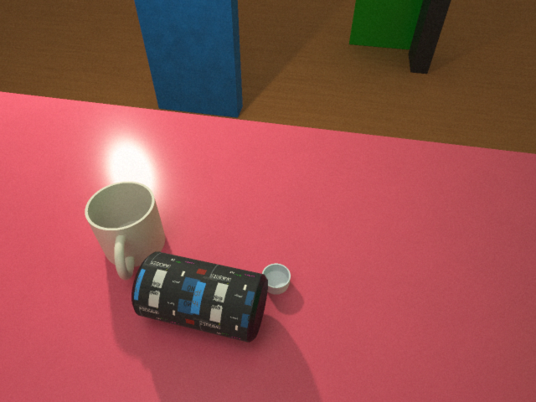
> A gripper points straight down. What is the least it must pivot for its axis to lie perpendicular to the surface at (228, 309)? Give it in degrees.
40 deg
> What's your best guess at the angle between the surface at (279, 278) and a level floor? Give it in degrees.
0 deg
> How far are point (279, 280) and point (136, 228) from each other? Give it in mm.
165 millimeters
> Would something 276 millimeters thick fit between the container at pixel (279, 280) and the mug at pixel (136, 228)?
no
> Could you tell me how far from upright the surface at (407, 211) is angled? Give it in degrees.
90 deg
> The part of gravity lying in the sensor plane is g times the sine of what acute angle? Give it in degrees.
44 deg
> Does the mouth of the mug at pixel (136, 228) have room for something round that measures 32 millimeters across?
yes
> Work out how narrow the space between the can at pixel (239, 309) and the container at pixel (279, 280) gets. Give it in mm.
8 millimeters
